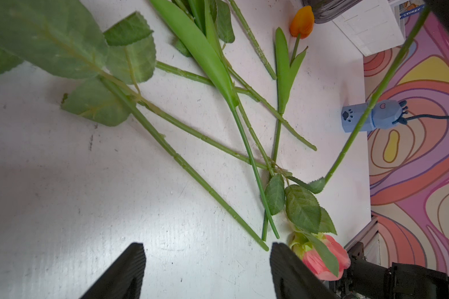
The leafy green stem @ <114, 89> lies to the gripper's left.
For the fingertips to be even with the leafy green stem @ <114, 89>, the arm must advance 6.6 centimeters.
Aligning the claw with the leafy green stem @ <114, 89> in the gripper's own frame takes 6.0 centimeters to the left and 6.1 centimeters up.
